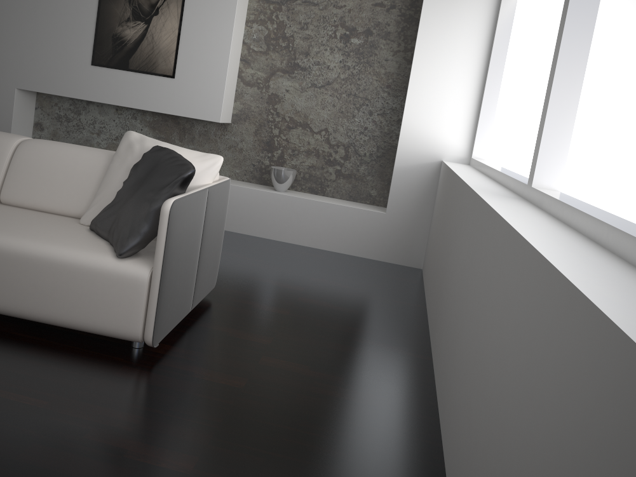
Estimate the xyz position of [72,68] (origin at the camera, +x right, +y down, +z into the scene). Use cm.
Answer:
(-208, -143, 459)

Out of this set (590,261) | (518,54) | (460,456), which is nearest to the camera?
(590,261)

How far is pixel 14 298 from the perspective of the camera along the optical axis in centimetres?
231

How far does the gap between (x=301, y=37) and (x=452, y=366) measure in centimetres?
326

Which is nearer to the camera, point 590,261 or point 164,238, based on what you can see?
point 590,261

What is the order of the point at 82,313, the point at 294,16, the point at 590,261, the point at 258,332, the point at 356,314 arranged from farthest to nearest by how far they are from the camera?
the point at 294,16 > the point at 356,314 > the point at 258,332 > the point at 82,313 > the point at 590,261

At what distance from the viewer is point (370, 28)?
4.42 m

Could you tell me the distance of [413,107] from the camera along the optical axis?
13.9 feet

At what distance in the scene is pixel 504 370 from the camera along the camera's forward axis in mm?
1352

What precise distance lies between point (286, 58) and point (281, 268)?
186 centimetres

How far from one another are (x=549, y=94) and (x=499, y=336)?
3.76ft

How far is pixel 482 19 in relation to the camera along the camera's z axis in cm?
402

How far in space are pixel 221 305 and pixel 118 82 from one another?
252cm

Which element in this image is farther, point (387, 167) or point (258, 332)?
point (387, 167)

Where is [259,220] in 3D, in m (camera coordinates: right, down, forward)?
(-0.48, -0.15, 4.59)

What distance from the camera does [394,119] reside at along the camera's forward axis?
14.9 ft

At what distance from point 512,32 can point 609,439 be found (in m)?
3.86

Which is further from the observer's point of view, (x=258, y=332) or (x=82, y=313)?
(x=258, y=332)

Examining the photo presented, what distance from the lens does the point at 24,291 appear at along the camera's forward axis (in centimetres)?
229

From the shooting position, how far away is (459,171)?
10.8 ft

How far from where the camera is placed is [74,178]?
282 cm

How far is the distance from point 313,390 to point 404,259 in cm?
232

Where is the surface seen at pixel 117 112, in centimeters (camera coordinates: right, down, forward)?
(-179, -112, 490)
